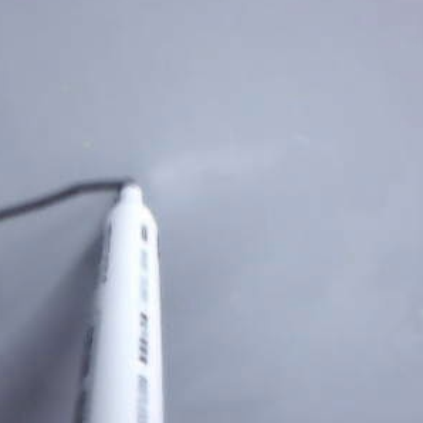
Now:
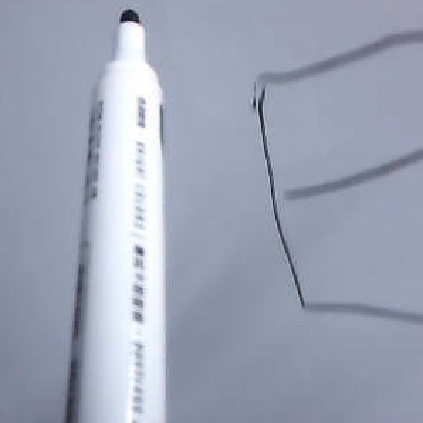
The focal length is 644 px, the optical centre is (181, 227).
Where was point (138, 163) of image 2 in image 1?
moved
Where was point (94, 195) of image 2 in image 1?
moved
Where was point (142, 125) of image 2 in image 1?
moved
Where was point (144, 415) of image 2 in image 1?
on the gripper
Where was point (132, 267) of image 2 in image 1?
moved
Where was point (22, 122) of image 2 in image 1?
out of view
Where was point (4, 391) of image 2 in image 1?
out of view
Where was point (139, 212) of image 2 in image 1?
moved
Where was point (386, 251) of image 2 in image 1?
out of view
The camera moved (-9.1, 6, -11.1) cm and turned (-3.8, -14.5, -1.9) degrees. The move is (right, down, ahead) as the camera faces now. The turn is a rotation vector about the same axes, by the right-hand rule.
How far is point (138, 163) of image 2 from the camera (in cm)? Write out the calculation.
In image 1: it moved, so can't triangulate
Depth ≈ 11.9 cm
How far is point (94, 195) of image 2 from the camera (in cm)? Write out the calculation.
In image 1: it moved, so can't triangulate
Depth ≈ 11.6 cm
